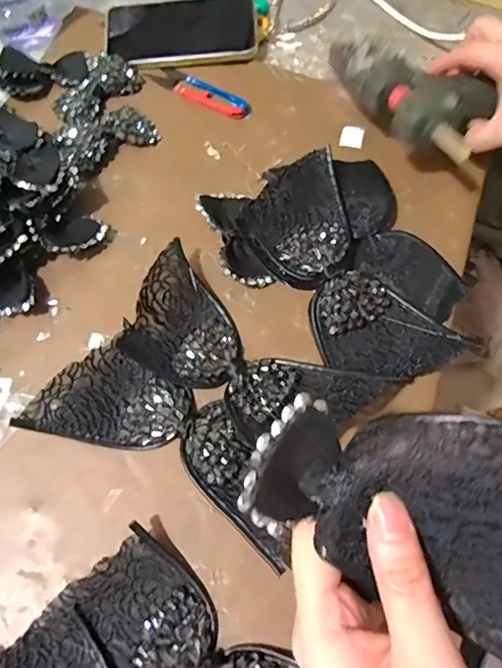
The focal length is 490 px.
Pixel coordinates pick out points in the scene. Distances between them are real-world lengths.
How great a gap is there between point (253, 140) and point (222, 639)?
1.344 feet

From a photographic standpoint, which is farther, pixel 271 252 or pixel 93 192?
pixel 93 192

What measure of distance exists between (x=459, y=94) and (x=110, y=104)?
322 millimetres

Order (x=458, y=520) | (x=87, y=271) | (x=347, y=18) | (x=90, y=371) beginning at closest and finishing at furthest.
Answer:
(x=458, y=520), (x=90, y=371), (x=87, y=271), (x=347, y=18)

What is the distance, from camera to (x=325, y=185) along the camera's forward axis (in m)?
0.407

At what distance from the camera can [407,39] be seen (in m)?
0.514

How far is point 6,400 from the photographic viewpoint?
0.369 m

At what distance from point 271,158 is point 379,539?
359mm

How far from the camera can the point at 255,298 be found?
1.306 ft

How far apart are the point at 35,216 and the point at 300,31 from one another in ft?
1.151

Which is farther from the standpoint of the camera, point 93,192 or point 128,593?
point 93,192

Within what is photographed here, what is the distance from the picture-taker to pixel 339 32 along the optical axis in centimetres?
52.5

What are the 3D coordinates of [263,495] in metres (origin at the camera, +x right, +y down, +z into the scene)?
(0.005, 0.066, 0.202)

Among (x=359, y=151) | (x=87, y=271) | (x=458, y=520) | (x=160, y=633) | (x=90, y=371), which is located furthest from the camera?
(x=359, y=151)

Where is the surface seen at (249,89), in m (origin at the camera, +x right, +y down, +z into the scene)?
(-0.001, -0.249, 0.486)

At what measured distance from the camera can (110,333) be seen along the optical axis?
0.385m

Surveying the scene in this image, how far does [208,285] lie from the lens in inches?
15.79

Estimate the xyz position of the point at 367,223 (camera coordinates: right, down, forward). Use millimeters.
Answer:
(100, -95, 412)

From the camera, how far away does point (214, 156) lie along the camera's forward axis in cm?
45.6

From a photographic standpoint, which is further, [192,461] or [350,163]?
[350,163]

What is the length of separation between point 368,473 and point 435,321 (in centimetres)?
20.4

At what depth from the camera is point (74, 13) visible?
1.761 ft

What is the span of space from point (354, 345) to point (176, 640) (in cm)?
23.1
